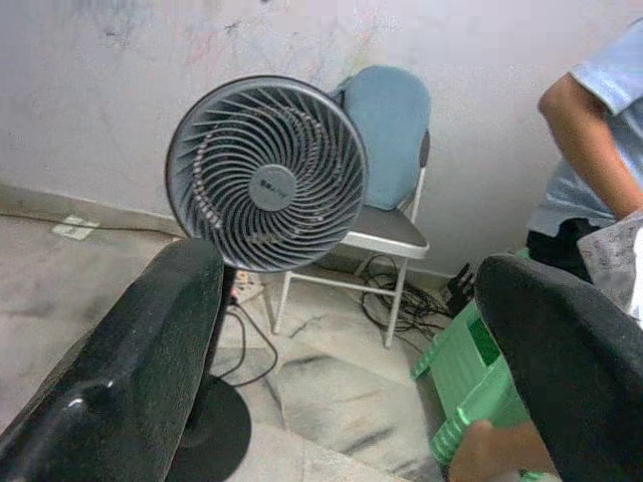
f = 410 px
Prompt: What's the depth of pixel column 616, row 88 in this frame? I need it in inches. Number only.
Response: 29.1

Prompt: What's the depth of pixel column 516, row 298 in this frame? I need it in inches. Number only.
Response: 3.4

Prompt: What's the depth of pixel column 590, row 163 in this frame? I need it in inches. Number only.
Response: 30.9

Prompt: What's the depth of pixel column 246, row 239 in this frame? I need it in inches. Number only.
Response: 21.7

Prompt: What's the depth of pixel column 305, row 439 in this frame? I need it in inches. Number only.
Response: 38.7

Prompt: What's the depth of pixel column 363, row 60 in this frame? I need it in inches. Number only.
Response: 50.0

